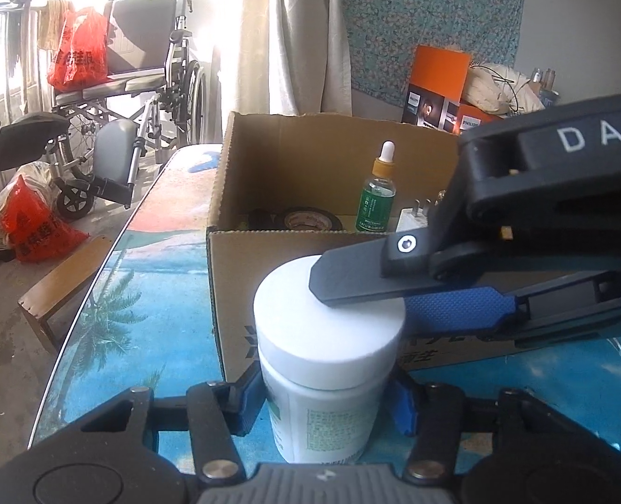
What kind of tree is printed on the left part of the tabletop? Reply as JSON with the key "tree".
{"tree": "palm"}
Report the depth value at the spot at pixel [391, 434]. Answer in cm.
19.6
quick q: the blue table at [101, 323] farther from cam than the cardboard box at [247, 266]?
yep
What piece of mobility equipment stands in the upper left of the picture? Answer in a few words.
A wheelchair
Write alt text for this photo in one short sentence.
A black gripper holds a white capped bottle in front of an open box on a table.
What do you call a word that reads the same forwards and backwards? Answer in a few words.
A palindrome
